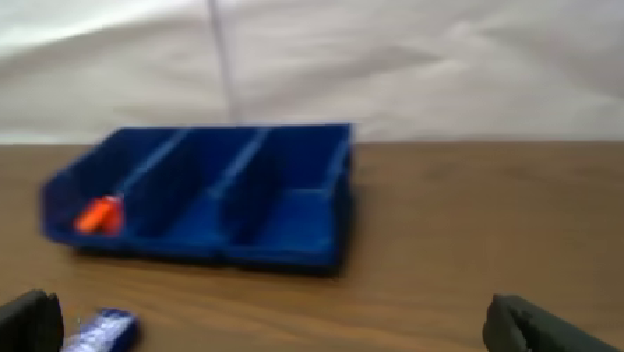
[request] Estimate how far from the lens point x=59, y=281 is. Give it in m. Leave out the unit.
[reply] 0.428
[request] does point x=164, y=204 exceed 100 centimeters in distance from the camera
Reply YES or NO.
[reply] NO
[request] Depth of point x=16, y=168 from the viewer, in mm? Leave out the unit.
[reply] 675
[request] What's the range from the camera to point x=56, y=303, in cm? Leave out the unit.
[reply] 9.6
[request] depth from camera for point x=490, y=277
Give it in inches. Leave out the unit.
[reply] 15.1
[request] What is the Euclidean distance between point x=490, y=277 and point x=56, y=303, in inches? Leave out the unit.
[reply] 13.9
